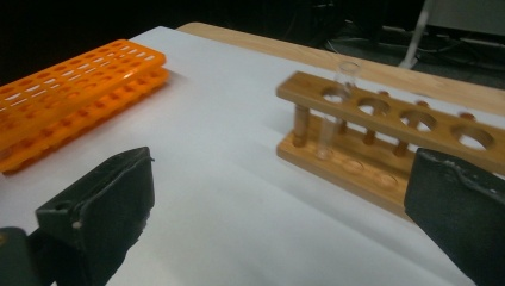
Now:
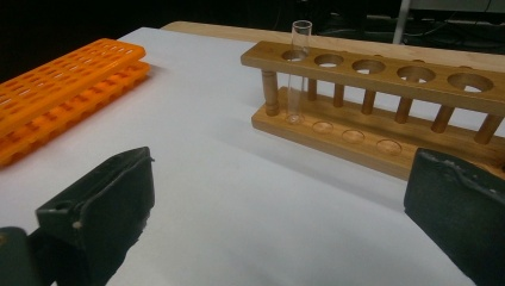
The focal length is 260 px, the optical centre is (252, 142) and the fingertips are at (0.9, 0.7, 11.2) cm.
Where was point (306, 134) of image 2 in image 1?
[335, 172]
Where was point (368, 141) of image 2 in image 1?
[401, 188]
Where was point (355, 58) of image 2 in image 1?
[401, 107]
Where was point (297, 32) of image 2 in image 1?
[342, 74]
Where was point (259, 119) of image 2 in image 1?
[284, 149]
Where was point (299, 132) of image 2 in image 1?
[327, 170]
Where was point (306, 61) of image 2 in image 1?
[349, 104]
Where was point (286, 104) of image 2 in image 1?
[316, 137]
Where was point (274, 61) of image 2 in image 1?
[313, 99]
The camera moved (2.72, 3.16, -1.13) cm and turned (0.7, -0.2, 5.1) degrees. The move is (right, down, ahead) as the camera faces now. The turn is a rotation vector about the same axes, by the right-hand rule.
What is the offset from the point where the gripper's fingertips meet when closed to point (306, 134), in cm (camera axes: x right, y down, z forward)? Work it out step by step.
Match in image 1: (335, 172)
Lens distortion: small
With the camera's turn undone = (335, 172) rotated by (-0.7, 0.2, -5.1) degrees = (339, 168)
Disparity in y = 168 - 134 = 34 px
Pixels from centre = 168 - 142 = 26 px
Depth = (focal length * move down - pixels from centre * move ahead) / disparity = (260 * 3.16 - 26 * (-1.13)) / 34 = (821.6 - (-29.38)) / 34 = 850.98 / 34 = 25.0 cm
Right of the camera = (x - centre x) * depth / focal length = (306 - 252) * 25.0 / 260 = 5.2 cm
Down from the camera = (y - centre y) * depth / focal length = (134 - 142) * 25.0 / 260 = -0.8 cm
From the fingertips = (right, down, depth) - fingertips = (5.2, -0.8, 25.0) - (0.9, 0.7, 11.2) = (4.3, -1.5, 13.8) cm
Is that point where the fingertips would close? no
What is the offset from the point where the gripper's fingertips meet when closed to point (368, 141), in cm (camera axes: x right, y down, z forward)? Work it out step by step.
Match in image 1: (401, 188)
Lens distortion: small
With the camera's turn undone = (401, 188) rotated by (-0.7, 0.2, -5.1) degrees = (406, 178)
Disparity in x = 406 - 368 = 38 px
Pixels from centre = 406 - 252 = 154 px
Depth = (focal length * move right - pixels from centre * move ahead) / disparity = (260 * 2.72 - 154 * (-1.13)) / 38 = (707.2 - (-174.02)) / 38 = 881.22 / 38 = 23.2 cm
Right of the camera = (x - centre x) * depth / focal length = (368 - 252) * 23.2 / 260 = 10.4 cm
Down from the camera = (y - centre y) * depth / focal length = (141 - 142) * 23.2 / 260 = -0.1 cm
From the fingertips = (right, down, depth) - fingertips = (10.4, -0.1, 23.2) - (0.9, 0.7, 11.2) = (9.5, -0.8, 12.0) cm
Is that point where the fingertips would close? no
